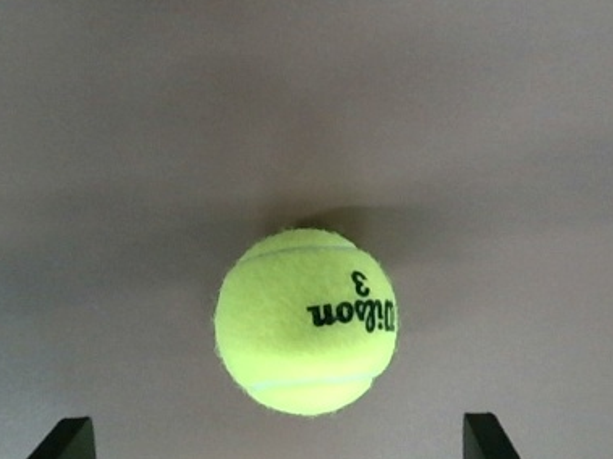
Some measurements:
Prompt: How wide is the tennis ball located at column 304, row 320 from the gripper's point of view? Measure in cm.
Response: roughly 6.3 cm

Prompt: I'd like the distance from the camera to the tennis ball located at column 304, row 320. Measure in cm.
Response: roughly 19.7 cm

